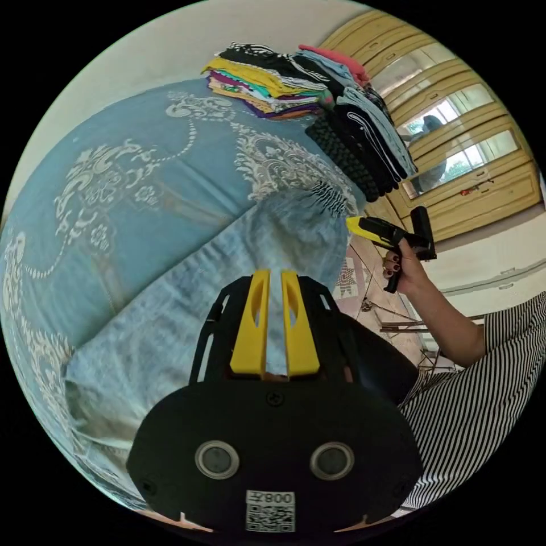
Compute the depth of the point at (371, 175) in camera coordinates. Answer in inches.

Roughly 25 inches

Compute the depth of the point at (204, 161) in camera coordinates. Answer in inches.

Roughly 15 inches

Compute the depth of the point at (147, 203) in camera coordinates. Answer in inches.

Roughly 11 inches

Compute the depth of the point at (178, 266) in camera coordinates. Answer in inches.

Roughly 11 inches

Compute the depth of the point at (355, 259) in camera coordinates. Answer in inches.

Roughly 68 inches

